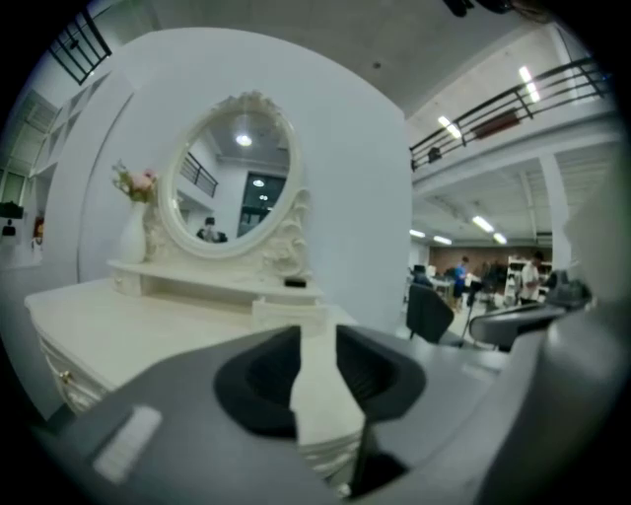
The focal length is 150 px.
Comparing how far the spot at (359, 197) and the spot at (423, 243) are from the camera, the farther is the spot at (423, 243).
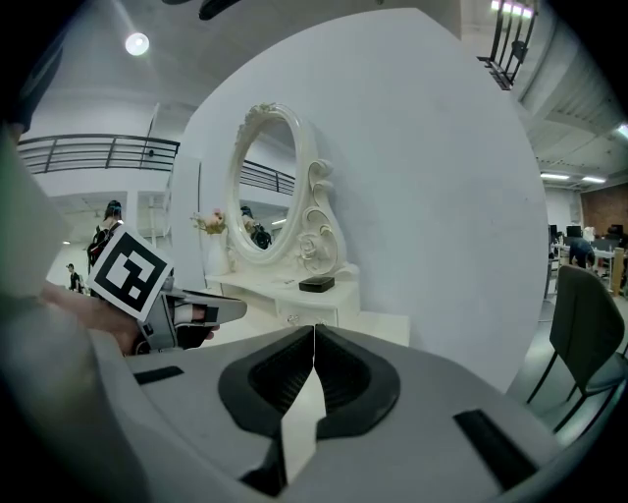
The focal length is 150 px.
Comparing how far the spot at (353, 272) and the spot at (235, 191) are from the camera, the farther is the spot at (235, 191).
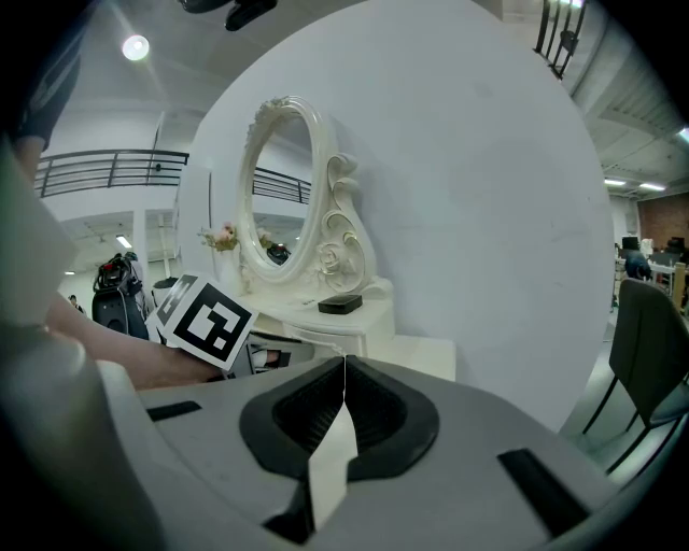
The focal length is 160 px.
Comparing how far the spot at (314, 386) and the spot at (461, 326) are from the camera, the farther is the spot at (461, 326).
